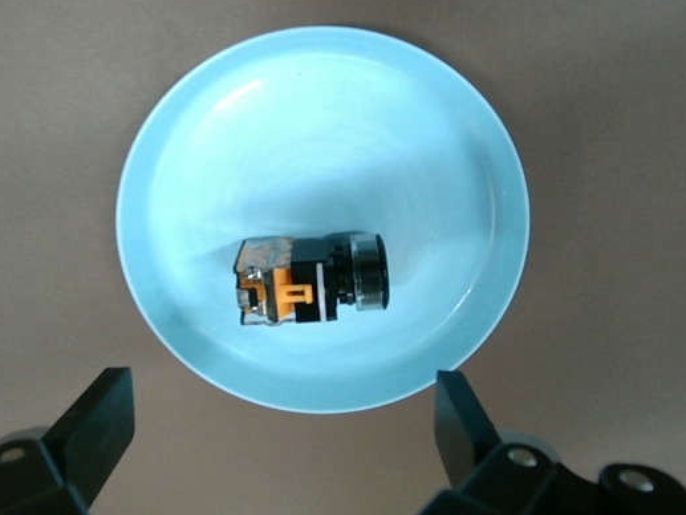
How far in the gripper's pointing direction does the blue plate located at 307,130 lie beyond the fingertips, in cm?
7.6 cm
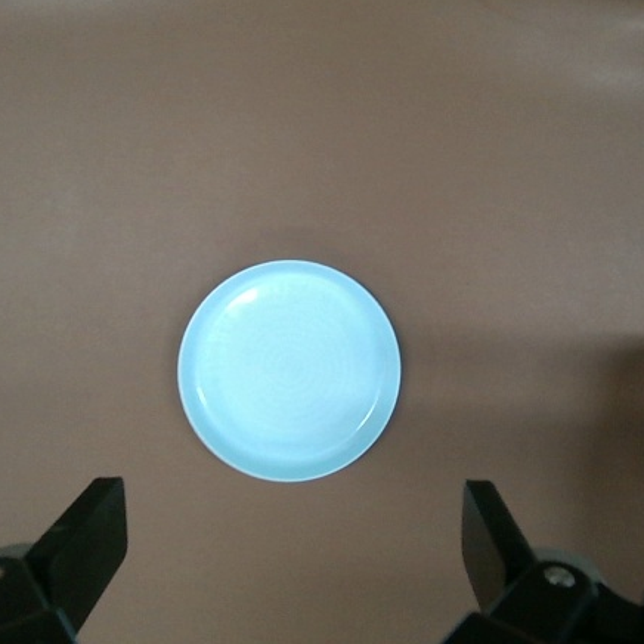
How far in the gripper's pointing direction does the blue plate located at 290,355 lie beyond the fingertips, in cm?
32.9 cm
